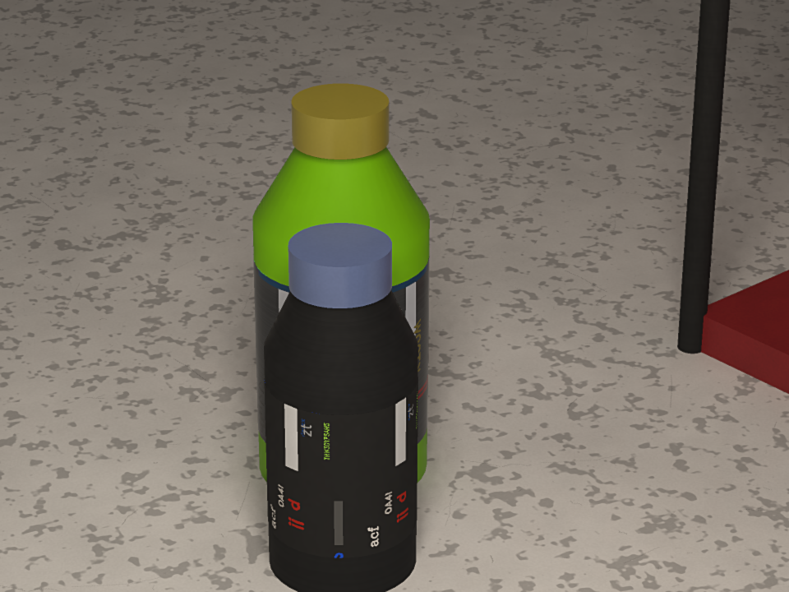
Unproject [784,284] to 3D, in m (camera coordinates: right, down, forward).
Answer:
(0.145, -0.004, 0.833)

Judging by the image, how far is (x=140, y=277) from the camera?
87.0cm

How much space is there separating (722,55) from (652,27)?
36.6 centimetres

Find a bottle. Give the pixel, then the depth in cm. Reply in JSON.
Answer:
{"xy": [341, 418], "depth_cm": 64.6}

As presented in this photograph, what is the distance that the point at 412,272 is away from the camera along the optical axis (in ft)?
2.29

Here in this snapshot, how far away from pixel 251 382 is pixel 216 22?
0.38 metres

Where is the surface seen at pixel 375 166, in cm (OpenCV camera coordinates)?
(-0.6, -4.0, 68.7)

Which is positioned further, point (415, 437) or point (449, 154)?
point (449, 154)

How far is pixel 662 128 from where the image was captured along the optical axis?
1.01 metres

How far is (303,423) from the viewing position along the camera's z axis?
0.65 meters

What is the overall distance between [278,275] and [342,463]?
71mm

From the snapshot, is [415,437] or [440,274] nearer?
[415,437]

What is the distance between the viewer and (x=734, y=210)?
3.047 feet

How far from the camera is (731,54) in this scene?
1.09 metres

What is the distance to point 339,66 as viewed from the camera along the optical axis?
1077mm

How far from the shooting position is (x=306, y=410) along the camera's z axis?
2.125 feet

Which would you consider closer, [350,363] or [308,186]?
[350,363]

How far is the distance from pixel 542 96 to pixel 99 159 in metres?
0.21
